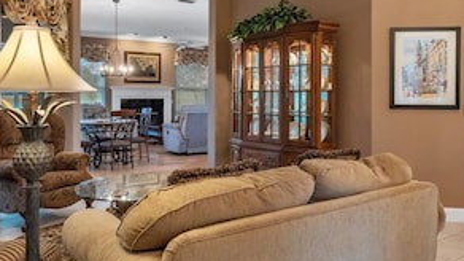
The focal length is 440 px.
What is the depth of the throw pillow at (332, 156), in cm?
261.6
